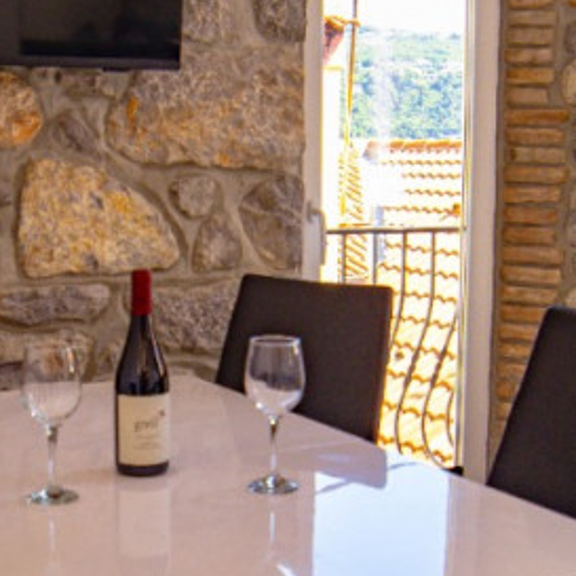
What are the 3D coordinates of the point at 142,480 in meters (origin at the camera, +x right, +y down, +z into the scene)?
(-0.20, 0.27, 1.78)

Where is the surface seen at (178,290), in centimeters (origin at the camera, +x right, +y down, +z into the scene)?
(-25, 1, 299)

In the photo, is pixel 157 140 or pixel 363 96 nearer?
pixel 157 140

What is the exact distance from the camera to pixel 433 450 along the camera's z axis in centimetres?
434

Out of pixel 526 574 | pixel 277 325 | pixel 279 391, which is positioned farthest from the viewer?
pixel 277 325

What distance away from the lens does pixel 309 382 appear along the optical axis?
101 inches

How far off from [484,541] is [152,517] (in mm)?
410

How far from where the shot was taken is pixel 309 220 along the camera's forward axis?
368cm

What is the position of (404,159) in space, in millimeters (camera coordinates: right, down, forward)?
(355, -394, 3997)

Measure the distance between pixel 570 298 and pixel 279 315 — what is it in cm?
175

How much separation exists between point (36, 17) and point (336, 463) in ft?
4.15

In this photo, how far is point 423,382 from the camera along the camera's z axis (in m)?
4.38

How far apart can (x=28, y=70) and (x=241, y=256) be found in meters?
0.67

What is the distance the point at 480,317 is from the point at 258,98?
4.60 ft

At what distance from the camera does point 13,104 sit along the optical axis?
2.73m

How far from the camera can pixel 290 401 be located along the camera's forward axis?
1.78 metres

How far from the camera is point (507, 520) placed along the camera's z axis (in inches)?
65.2

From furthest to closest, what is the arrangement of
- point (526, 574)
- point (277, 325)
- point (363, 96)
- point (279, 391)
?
point (363, 96)
point (277, 325)
point (279, 391)
point (526, 574)

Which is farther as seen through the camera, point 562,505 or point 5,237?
point 5,237

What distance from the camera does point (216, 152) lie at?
2999 millimetres

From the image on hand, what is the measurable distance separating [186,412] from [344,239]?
6.05ft

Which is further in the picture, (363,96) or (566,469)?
(363,96)

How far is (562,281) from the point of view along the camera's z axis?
4.14 metres
